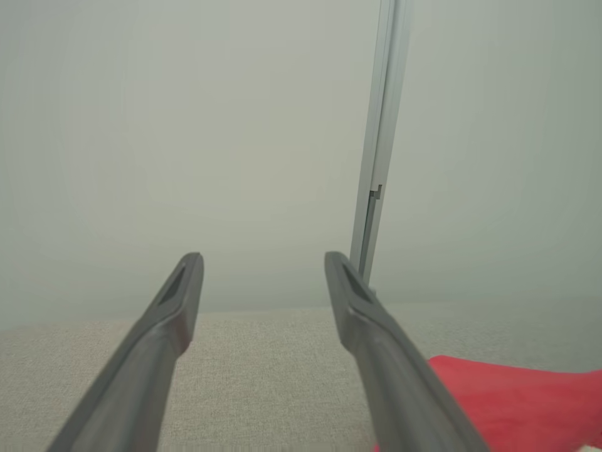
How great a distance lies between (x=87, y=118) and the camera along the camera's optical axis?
549mm

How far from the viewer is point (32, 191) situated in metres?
0.558

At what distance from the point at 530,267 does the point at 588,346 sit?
57.2 centimetres

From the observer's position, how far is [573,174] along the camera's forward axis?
0.833m

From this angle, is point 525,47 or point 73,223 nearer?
point 73,223

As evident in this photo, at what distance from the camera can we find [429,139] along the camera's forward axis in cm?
72.6

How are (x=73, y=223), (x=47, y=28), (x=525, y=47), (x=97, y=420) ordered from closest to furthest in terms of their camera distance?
1. (x=97, y=420)
2. (x=47, y=28)
3. (x=73, y=223)
4. (x=525, y=47)

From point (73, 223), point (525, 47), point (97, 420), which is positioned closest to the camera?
point (97, 420)

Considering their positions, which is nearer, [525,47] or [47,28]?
[47,28]

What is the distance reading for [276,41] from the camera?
0.593 metres

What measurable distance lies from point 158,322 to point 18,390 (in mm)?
339

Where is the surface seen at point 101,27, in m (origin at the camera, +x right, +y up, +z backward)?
(-0.352, 0.352, -0.515)

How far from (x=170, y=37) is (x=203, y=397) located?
593 millimetres

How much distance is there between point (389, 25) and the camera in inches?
25.13

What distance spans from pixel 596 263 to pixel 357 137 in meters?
0.845

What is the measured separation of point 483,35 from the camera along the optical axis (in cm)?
68.1

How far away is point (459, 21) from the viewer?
66.3 cm

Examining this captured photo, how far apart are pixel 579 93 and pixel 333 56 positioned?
0.608m

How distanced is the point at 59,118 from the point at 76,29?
15.8 centimetres

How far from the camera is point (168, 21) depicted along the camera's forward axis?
1.767ft

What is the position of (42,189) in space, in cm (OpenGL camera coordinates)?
(-51.5, 7.5, -56.2)

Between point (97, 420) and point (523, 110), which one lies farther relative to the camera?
point (523, 110)

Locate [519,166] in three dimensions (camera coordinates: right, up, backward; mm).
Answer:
(528, 143, -794)
